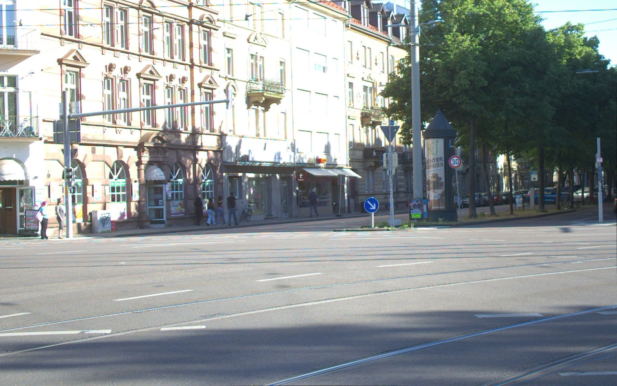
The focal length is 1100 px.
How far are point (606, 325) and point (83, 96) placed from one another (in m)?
43.3

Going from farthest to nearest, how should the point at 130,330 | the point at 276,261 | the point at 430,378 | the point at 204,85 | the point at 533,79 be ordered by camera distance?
the point at 204,85, the point at 533,79, the point at 276,261, the point at 130,330, the point at 430,378

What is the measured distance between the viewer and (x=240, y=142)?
66626mm

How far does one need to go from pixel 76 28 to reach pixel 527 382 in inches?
1781

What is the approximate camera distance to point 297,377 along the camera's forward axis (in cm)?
859

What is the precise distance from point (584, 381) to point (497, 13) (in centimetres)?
4877

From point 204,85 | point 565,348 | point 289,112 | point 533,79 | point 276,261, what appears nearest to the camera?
point 565,348

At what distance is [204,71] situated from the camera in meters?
62.6

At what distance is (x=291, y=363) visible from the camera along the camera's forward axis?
30.2 ft

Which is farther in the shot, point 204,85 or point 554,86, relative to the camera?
point 204,85

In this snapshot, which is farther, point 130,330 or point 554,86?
point 554,86

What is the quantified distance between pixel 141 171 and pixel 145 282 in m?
39.6

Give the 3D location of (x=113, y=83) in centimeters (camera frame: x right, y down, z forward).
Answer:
(-944, -512, 5383)

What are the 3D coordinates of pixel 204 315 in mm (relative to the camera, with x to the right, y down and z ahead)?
(-1201, 1473, 12945)

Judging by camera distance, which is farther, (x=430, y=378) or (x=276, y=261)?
(x=276, y=261)

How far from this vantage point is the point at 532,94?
56.4 metres

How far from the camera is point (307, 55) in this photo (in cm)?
7688

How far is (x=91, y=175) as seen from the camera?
52.3 meters

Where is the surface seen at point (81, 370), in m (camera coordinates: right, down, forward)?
(-1.85, 1.48, 9.06)

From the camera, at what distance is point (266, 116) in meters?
70.6

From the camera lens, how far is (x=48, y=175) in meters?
48.5

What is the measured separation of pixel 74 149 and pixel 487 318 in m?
38.0

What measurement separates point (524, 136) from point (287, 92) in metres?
15.2
